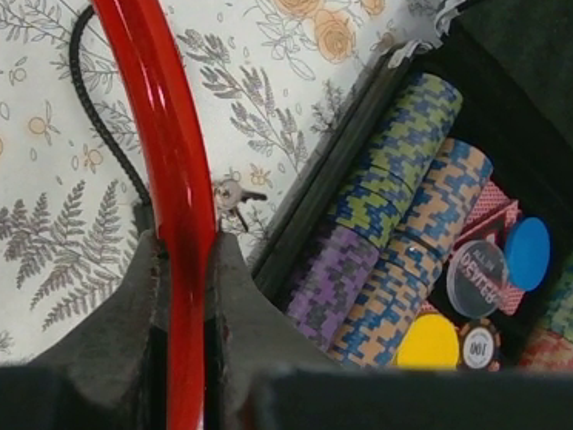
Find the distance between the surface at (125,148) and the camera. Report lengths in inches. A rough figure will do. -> Its depth is about 14 inches.
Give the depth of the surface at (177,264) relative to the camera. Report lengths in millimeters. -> The depth is 119 millimeters.
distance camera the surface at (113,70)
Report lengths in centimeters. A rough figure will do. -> It's roughly 34 centimeters from the lens.
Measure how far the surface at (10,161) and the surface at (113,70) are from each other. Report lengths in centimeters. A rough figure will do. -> About 7 centimeters apart.
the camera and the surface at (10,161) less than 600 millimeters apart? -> yes
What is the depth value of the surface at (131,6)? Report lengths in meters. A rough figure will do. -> About 0.11 meters.
